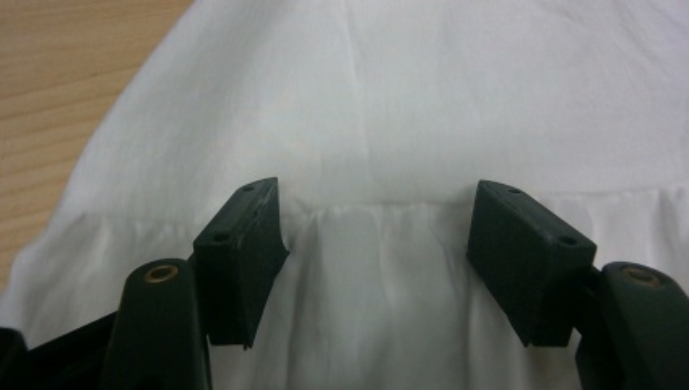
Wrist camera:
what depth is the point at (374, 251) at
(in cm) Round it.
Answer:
Estimated at 10 centimetres.
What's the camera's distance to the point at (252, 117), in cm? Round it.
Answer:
It's about 13 centimetres away.
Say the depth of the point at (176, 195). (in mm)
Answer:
Close to 111 millimetres.
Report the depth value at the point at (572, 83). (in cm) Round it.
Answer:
15 centimetres, roughly.
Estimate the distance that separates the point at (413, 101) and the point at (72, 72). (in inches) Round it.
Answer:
Looks like 6 inches.
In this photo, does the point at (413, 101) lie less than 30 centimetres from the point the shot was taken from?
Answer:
Yes.
